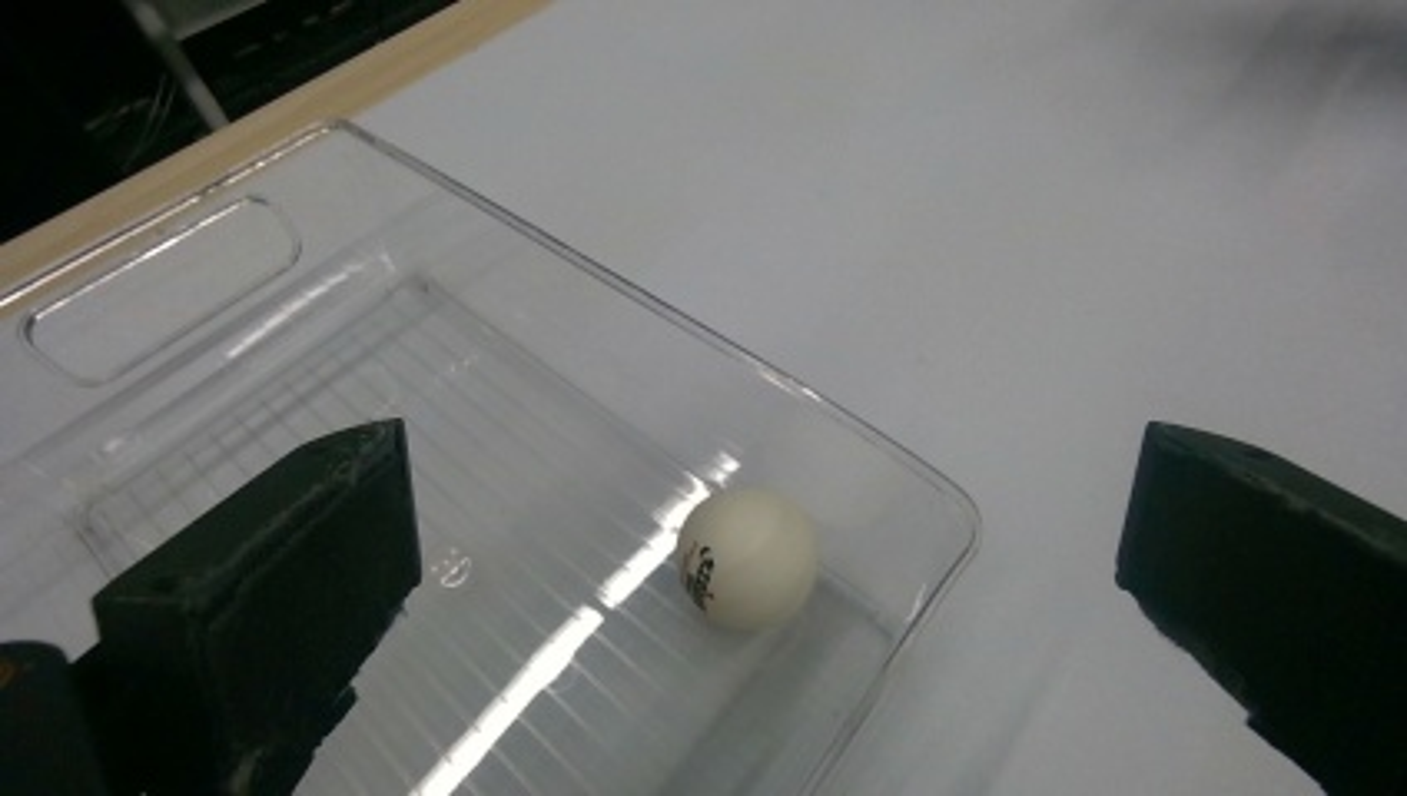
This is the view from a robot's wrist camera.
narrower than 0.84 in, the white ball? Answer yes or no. No
